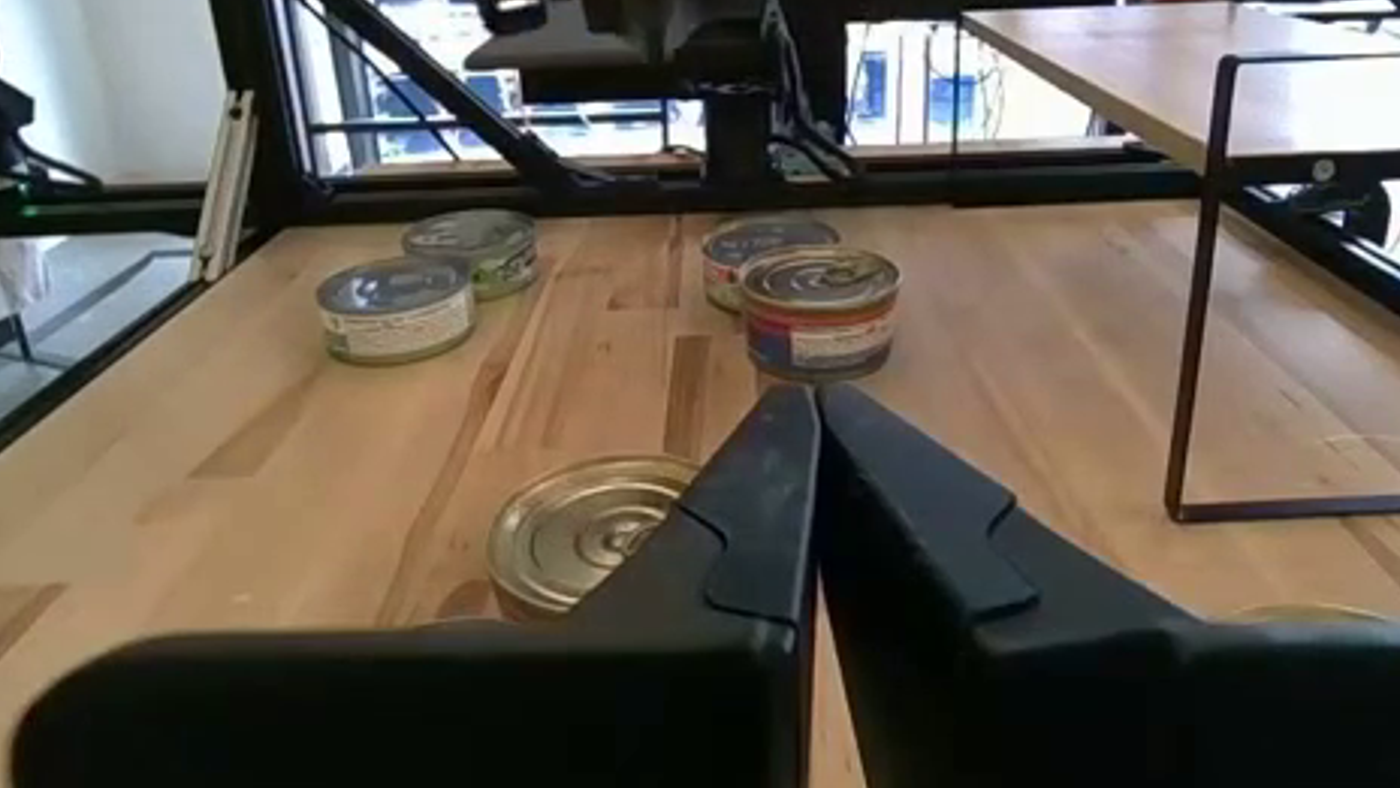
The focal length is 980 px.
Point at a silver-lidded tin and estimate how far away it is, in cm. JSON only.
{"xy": [399, 312], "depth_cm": 52.7}
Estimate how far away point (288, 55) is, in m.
0.739
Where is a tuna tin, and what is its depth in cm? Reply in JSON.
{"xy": [822, 288], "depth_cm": 50.0}
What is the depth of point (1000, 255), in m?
0.650
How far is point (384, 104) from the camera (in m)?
0.779
